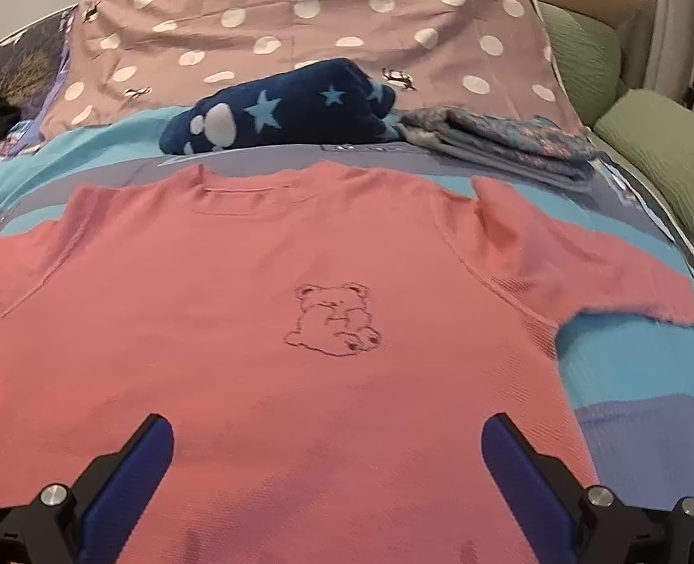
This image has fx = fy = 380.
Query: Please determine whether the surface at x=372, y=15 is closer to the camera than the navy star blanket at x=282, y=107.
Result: no
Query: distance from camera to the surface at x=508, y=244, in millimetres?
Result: 244 millimetres
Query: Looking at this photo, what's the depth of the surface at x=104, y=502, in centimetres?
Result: 6.0 centimetres
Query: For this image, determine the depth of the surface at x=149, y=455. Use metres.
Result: 0.087 metres
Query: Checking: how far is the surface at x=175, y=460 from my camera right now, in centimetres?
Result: 14.1 centimetres
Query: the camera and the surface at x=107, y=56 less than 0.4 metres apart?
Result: no
